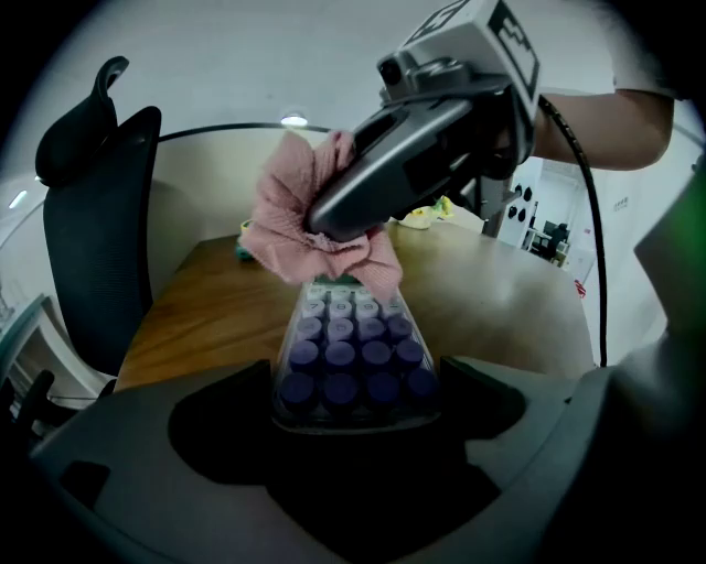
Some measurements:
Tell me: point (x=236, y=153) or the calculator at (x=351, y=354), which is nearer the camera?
The calculator at (x=351, y=354) is in front.

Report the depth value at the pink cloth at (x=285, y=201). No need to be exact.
Approximately 0.09 m.

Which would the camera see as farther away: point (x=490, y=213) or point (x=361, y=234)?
The more distant is point (x=490, y=213).

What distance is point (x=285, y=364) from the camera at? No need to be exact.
0.09 m from the camera.

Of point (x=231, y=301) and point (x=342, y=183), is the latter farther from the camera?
no

